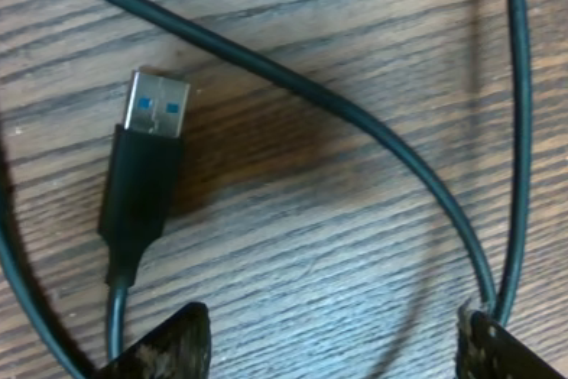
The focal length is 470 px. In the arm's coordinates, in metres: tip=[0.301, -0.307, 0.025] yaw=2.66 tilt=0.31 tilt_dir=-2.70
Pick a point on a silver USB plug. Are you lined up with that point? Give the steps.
Silver USB plug: at (158, 94)
Spot straight below the gripper: (314, 264)
Offset right in the picture ≈ -0.036 m
Offset up in the picture ≈ 0.045 m
Picture right, in the arm's axes = (cos(yaw), sin(yaw)) = (cos(2.66), sin(2.66)) = (-0.886, 0.463)
Picture up, in the arm's axes = (-sin(yaw), cos(yaw)) = (-0.463, -0.886)
Move = offset right × picture right + offset up × picture up = -0.036 × (-0.886, 0.463) + 0.045 × (-0.463, -0.886) = (0.011, -0.057) m
Goal = tip + move = (0.301, -0.307) + (0.011, -0.057) = (0.312, -0.364) m
Distance to move = √(0.011² + (-0.057)²) = 0.058 m
Lined up (within 0.02 m)? 0.058 ≥ 0.02, so no
